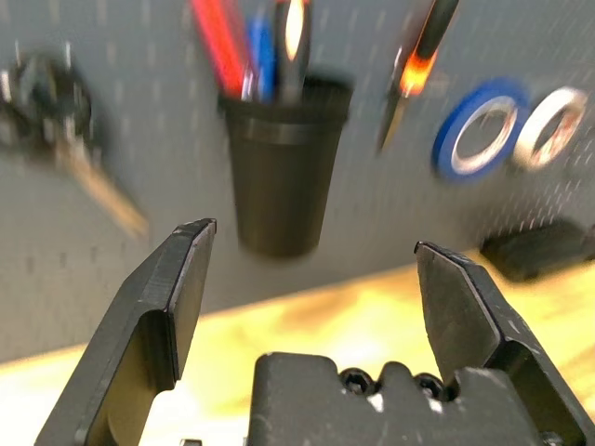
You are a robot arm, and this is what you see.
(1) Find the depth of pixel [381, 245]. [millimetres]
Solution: The distance from the camera to pixel [381, 245] comes out to 461 millimeters.
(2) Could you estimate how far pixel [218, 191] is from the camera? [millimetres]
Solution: The range from the camera to pixel [218, 191] is 322 millimeters.
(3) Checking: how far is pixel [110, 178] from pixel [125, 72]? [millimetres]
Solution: Straight-line distance, pixel [110, 178] to pixel [125, 72]: 82 millimeters.
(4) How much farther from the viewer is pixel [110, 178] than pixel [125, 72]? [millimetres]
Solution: Depth-wise, pixel [110, 178] exceeds pixel [125, 72] by 42 millimeters.
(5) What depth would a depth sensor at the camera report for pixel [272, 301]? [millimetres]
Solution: Pixel [272, 301] lies at roughly 459 millimeters from the camera.
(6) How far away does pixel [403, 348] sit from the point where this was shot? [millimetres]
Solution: The range from the camera to pixel [403, 348] is 432 millimeters.
